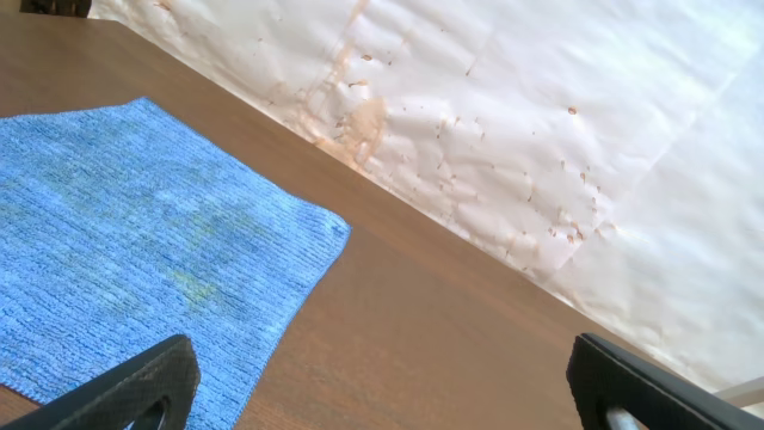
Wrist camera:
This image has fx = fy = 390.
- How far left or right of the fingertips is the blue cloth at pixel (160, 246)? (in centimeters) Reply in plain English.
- The side offset from the fingertips to the blue cloth at pixel (160, 246) works out to 18.6 cm left.
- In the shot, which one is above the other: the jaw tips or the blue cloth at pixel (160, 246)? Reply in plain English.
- In the shot, the blue cloth at pixel (160, 246) is above the jaw tips.
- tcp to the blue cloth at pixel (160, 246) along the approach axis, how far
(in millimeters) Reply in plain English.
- The fingertips would draw even with the blue cloth at pixel (160, 246) after a forward move of 186 mm.
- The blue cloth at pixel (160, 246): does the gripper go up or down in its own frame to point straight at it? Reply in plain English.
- In the gripper frame, the vertical direction toward the blue cloth at pixel (160, 246) is down.
